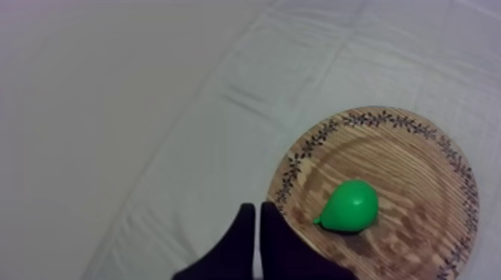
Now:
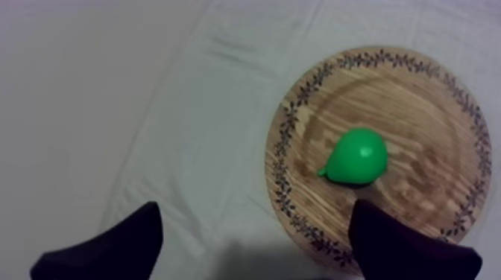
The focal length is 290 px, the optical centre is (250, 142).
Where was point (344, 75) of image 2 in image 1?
[347, 132]
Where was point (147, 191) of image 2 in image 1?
[150, 219]
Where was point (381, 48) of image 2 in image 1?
[384, 109]
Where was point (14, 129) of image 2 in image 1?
[33, 141]
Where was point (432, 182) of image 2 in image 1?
[420, 237]
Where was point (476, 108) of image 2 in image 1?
[468, 169]
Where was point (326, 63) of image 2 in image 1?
[331, 120]
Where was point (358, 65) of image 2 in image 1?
[361, 123]
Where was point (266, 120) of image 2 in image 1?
[270, 168]
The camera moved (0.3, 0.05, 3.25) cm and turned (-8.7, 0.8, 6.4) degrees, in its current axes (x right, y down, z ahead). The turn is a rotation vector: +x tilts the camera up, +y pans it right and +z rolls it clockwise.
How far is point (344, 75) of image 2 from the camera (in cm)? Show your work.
Match in image 1: (347, 132)
Lens distortion: too large to triangulate
Depth by eye ≈ 41.4 cm
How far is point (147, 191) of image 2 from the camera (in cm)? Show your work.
Match in image 1: (150, 219)
Lens distortion: too large to triangulate
Depth by eye ≈ 52.0 cm
